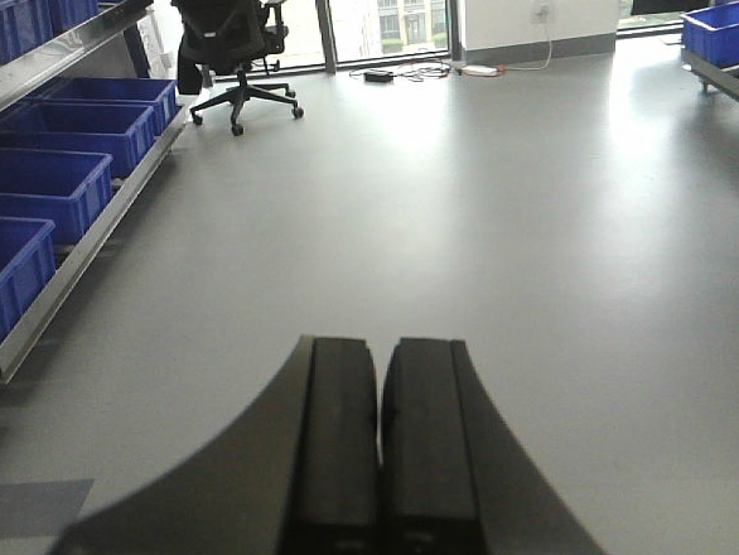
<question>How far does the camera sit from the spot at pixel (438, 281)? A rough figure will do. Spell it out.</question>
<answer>Six feet</answer>
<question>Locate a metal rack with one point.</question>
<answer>(57, 62)</answer>
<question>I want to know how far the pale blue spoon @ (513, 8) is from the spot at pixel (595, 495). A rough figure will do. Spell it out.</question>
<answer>No pale blue spoon in view</answer>
